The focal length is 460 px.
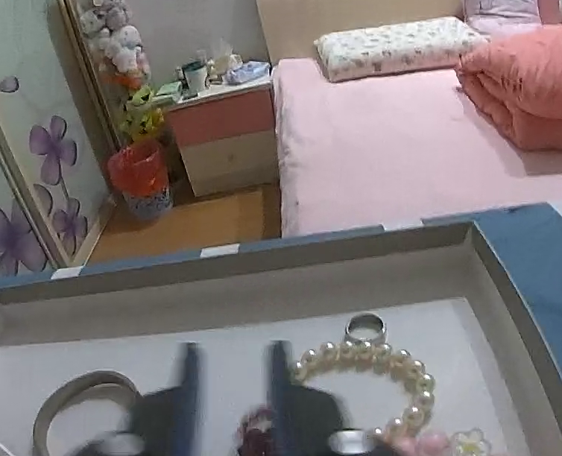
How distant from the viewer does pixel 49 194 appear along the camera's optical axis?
156.7 centimetres

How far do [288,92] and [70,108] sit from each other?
0.96m

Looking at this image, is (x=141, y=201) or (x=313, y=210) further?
(x=141, y=201)

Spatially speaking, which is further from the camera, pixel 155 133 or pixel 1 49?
pixel 155 133

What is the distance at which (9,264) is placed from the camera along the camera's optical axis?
130.3 cm

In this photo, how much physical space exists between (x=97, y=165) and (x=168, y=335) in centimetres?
195.8

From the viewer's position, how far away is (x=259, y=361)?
22.7 centimetres

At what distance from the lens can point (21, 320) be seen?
273mm

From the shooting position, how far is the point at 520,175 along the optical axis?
90.2 cm

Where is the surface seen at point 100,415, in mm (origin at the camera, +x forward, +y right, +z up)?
(209, -91, -97)

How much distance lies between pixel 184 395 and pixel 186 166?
1920mm

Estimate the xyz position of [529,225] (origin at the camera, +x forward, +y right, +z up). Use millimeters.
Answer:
(278, 169, 3)

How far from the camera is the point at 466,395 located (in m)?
0.18

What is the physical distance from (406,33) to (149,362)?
178.1 centimetres

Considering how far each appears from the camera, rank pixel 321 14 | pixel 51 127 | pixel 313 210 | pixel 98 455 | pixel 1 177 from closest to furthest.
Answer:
pixel 98 455 < pixel 313 210 < pixel 1 177 < pixel 51 127 < pixel 321 14

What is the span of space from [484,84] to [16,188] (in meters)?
1.55

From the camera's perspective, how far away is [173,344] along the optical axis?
24.7 centimetres

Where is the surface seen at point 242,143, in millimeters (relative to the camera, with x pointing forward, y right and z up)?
(1881, -156, 352)

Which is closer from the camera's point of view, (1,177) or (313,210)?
(313,210)

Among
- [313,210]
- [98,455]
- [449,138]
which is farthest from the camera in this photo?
[449,138]

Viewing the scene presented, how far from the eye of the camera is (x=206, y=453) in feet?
0.60

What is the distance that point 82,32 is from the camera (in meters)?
1.89

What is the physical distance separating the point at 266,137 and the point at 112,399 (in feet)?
5.62
